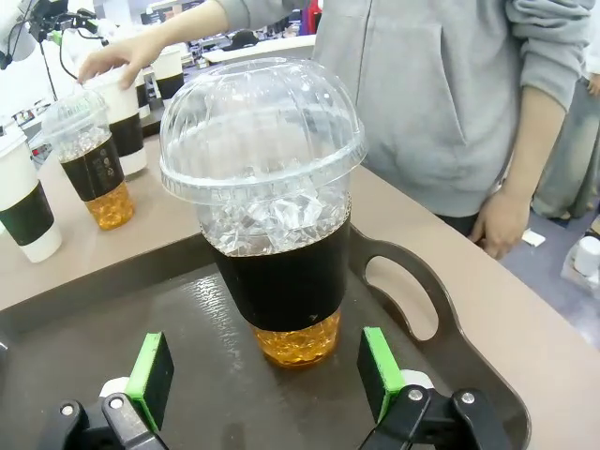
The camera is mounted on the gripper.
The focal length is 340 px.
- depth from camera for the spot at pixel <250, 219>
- That's 5.0 in.
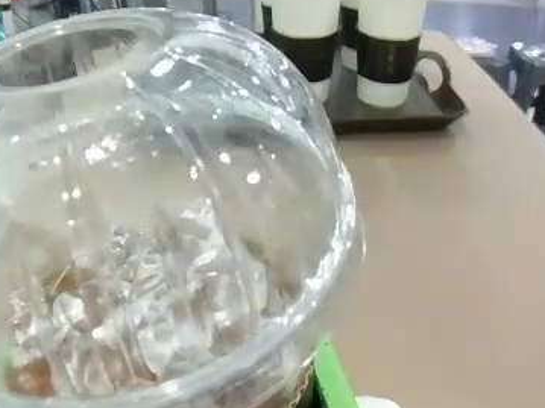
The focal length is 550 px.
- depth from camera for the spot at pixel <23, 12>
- That's 101.2 in.
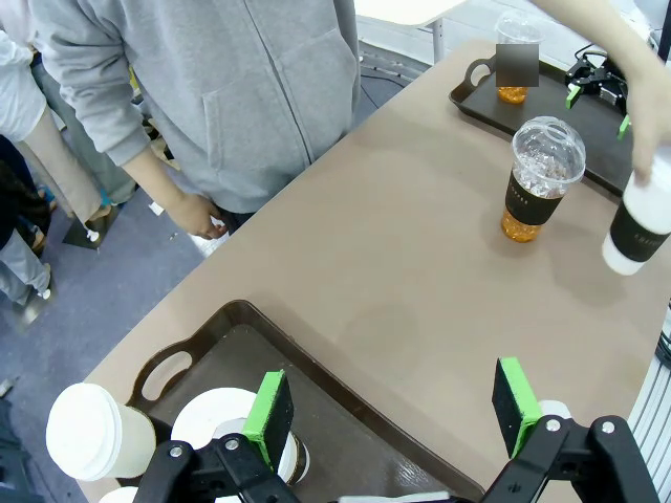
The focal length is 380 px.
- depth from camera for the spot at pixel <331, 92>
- That's 22.6 in.
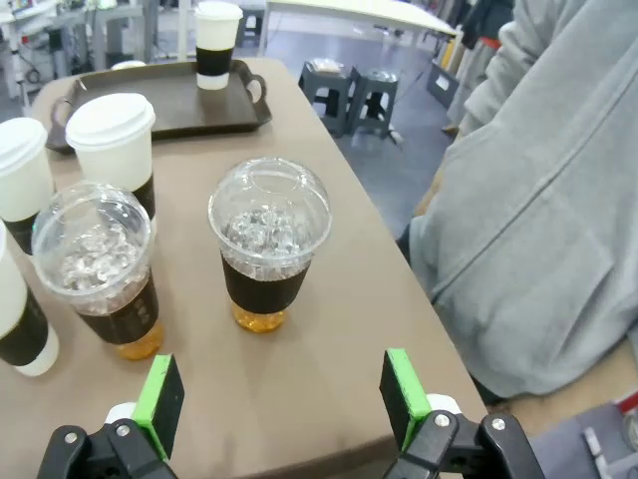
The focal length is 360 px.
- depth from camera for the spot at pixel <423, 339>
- That's 15.0 in.
